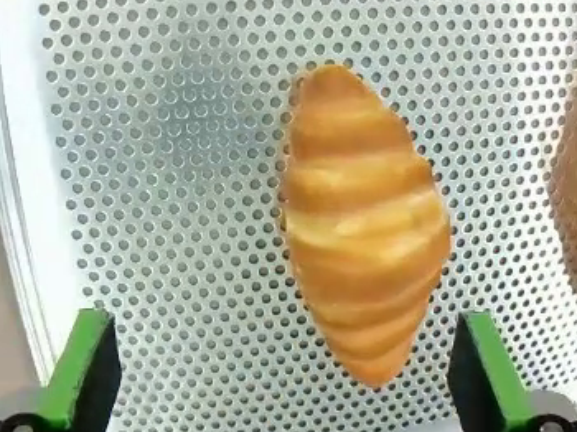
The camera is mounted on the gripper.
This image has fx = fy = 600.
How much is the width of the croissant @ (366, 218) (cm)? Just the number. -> 6.3
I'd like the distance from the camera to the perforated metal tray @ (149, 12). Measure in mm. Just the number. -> 236
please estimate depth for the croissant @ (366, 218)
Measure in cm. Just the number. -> 22.2
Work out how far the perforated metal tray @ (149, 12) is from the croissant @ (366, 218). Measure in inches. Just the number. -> 4.7
